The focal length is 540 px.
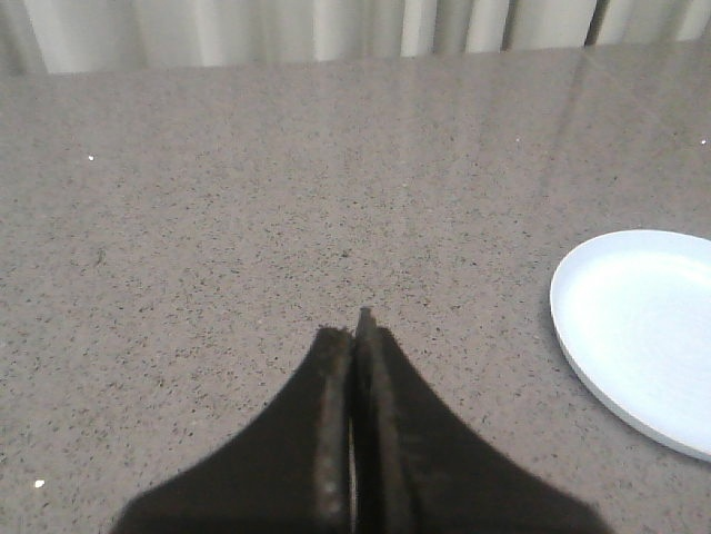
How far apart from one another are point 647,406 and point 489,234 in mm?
167

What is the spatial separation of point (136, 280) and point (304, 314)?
0.413 ft

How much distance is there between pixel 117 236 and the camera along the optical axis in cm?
42.6

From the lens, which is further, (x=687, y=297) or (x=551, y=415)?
(x=687, y=297)

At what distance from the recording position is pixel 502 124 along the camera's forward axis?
566 mm

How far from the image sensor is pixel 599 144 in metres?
0.540

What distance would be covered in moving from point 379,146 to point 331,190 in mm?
86

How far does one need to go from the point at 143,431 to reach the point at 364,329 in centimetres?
23.8

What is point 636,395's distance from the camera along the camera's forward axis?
32.5 centimetres

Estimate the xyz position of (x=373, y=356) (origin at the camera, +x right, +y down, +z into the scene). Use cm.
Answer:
(0.3, 2.2, 10.3)

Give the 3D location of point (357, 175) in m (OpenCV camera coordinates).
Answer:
(0.001, -0.061, 0.494)

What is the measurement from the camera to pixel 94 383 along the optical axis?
32.8 centimetres

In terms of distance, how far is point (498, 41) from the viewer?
70.8 centimetres

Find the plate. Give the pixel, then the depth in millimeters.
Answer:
(639, 335), 358 millimeters

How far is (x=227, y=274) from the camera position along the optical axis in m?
0.397

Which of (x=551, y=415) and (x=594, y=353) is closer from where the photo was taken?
(x=551, y=415)

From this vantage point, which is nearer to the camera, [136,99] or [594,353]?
[594,353]

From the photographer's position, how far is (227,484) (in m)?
0.062
